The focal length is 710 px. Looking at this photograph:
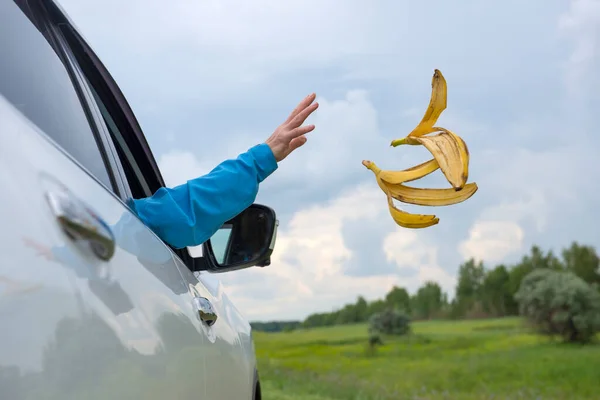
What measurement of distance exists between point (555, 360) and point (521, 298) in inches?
83.2

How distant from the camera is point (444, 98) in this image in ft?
6.06

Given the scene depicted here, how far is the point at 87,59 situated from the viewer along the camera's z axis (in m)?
1.87

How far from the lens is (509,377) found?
21.8m

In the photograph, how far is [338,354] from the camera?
25.2 meters

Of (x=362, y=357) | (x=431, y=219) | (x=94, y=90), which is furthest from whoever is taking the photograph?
(x=362, y=357)

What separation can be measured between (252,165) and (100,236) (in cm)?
89

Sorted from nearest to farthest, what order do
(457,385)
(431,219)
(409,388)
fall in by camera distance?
(431,219) → (409,388) → (457,385)

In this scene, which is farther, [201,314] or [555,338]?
[555,338]

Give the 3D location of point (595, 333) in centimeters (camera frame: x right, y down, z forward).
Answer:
(912, 412, 2205)

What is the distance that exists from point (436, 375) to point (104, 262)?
22.4 m

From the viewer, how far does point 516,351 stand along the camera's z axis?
973 inches

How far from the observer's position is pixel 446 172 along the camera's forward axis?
1.58 m

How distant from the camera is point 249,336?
300 centimetres

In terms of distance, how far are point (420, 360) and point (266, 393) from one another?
636 inches

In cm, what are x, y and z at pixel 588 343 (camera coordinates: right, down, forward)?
(904, 450, 2239)

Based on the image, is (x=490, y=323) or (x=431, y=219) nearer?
(x=431, y=219)

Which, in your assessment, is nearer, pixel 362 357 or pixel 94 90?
pixel 94 90

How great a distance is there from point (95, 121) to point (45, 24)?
0.77 ft

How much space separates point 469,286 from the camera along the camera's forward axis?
2738cm

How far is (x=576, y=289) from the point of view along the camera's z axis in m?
21.7

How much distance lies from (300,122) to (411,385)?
53.5 feet

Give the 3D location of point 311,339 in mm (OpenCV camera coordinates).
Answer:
(424, 5145, 26344)
